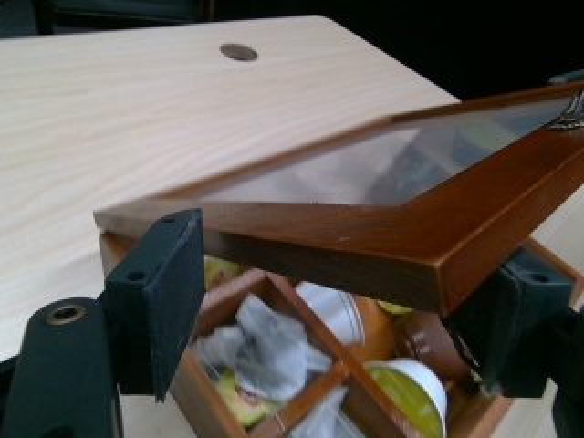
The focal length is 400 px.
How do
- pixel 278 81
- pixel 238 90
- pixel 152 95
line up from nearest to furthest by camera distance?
pixel 152 95
pixel 238 90
pixel 278 81

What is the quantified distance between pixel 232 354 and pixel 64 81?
332mm

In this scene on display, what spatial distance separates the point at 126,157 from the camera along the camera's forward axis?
0.324 meters

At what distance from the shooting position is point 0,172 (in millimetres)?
281

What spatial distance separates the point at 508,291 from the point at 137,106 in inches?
14.84

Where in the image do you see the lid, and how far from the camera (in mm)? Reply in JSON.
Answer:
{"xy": [373, 227], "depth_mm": 79}

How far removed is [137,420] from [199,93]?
1.059 feet

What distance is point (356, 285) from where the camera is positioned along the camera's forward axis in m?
0.074

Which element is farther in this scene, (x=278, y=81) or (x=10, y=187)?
(x=278, y=81)

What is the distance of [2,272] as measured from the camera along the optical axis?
0.231 meters

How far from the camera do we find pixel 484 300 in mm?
78

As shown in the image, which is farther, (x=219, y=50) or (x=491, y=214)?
(x=219, y=50)

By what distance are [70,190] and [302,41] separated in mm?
425

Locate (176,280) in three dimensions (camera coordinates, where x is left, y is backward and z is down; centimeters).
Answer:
(2.3, -7.8, 1.2)

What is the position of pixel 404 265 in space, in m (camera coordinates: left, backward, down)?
(-0.018, -0.063, 0.007)

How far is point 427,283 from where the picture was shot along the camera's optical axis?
61mm

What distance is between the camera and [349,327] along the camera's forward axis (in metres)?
0.210

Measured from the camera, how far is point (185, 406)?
0.644 feet
